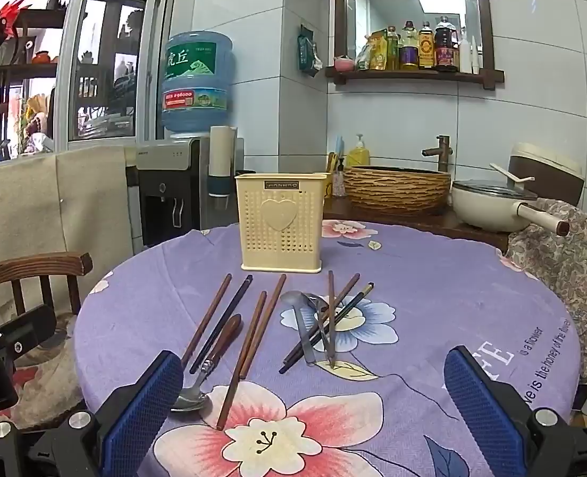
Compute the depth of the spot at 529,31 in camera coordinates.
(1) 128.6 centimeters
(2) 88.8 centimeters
2
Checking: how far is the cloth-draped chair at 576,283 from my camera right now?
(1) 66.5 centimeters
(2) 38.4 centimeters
1
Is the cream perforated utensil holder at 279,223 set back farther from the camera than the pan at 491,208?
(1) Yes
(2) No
2
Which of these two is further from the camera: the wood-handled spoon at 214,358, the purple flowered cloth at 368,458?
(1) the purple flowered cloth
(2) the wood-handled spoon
2
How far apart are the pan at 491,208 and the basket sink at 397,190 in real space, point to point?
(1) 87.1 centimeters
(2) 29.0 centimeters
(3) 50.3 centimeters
2
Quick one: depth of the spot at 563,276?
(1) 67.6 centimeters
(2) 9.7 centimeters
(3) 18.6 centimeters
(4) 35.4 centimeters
1
